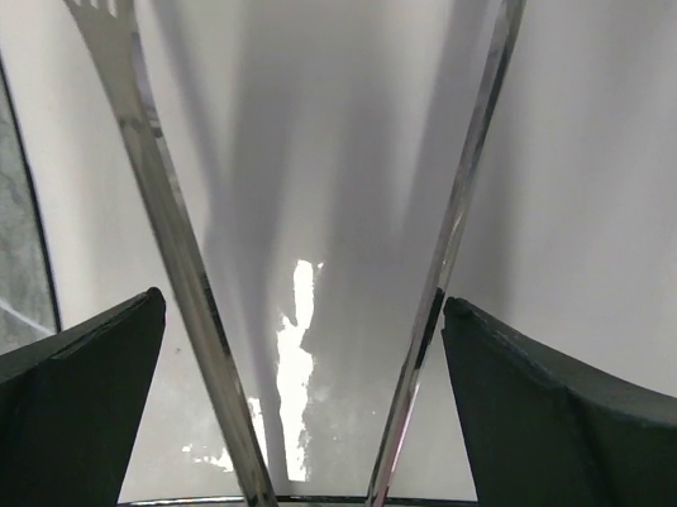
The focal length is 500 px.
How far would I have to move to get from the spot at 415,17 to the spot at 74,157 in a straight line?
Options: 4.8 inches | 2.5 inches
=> 4.8 inches
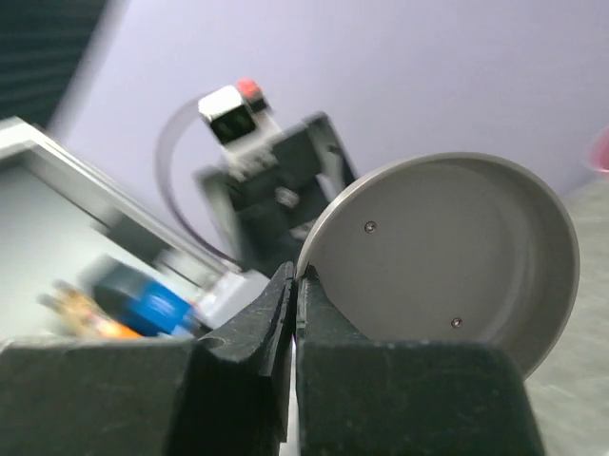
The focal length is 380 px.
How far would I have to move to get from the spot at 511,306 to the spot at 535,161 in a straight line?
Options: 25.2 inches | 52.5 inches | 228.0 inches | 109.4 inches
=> 25.2 inches
